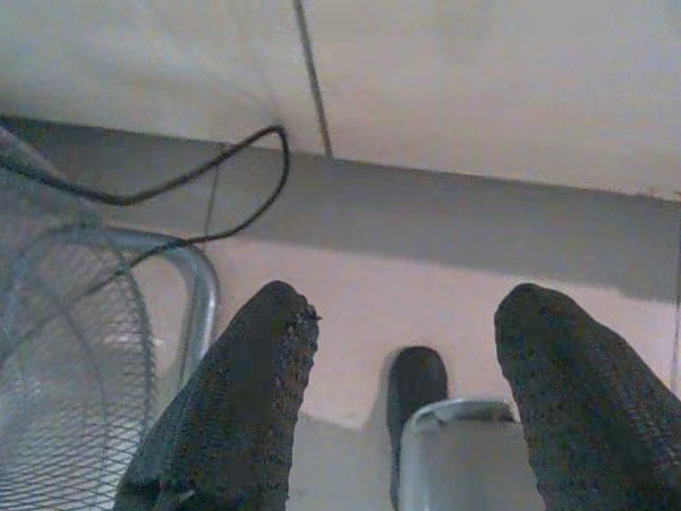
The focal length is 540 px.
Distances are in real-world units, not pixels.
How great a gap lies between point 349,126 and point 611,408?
48.1cm

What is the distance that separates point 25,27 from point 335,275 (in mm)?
384

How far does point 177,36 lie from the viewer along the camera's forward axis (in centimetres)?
40.4

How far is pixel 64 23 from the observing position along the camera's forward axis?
16.29 inches

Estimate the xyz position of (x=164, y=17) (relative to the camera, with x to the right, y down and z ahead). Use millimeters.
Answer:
(-124, -167, 382)

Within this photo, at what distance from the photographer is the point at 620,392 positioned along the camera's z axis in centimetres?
6.5

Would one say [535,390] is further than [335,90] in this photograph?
No

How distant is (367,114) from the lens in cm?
48.7

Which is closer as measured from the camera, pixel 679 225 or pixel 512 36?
pixel 512 36

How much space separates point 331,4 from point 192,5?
0.323 feet

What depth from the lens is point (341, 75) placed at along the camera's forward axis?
42.2 cm

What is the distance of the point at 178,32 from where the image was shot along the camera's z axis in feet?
1.309

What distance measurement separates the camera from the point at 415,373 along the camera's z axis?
0.602m

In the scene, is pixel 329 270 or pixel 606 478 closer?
pixel 606 478

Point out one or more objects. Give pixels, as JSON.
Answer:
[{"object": "wire fan", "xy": [25, 392]}]

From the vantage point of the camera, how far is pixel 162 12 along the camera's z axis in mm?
375

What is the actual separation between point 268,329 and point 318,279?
56.4 centimetres

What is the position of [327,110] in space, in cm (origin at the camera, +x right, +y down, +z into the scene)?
(-1.1, -13.4, 49.6)
